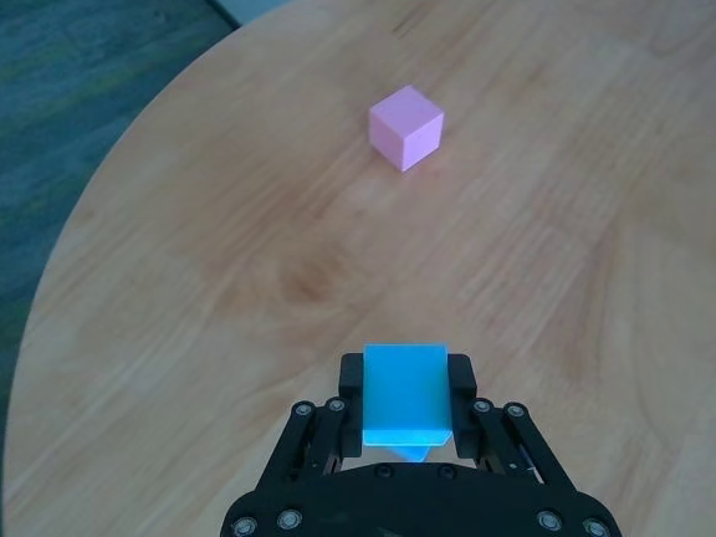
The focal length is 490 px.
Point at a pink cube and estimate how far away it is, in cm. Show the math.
Pixel: (404, 121)
Edges: (375, 147), (436, 106)
Span in pixels = √((436 - 375)² + (147 - 106)²) = 73 px
Physical span ≈ 4.3 cm
Distance = focal length · physical span / span in pixels = 490 · 4.3 / 73 = 28.9 cm
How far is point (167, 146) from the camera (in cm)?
30.4
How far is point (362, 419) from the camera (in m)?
0.142
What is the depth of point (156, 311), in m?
0.252
